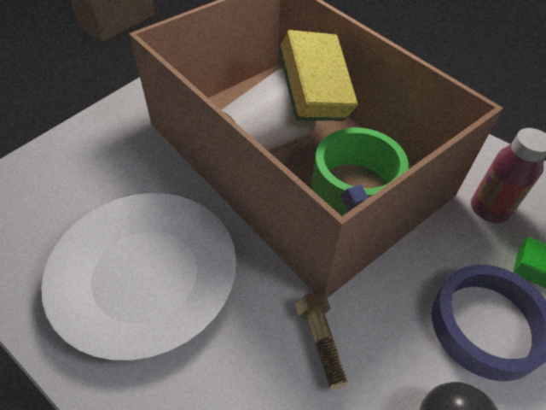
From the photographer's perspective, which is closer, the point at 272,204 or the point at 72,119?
the point at 272,204

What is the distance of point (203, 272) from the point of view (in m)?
0.42

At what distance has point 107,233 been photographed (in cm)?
43.9

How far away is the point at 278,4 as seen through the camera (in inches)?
21.89

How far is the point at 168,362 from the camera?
0.37 m

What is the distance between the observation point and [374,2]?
6.615 ft

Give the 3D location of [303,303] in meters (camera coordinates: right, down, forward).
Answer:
(0.026, 0.084, 0.386)

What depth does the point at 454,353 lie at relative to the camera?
14.79 inches

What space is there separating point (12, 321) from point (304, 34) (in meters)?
0.38

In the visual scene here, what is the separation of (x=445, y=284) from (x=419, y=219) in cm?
7.8

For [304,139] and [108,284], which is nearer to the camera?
[108,284]

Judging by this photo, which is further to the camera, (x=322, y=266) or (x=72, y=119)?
(x=72, y=119)

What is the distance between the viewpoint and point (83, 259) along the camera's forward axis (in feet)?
1.38

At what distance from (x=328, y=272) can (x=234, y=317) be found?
0.308 ft

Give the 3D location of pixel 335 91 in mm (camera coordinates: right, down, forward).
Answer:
(61, -111, 446)

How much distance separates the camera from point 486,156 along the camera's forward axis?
531 millimetres

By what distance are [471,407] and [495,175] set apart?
0.23 m
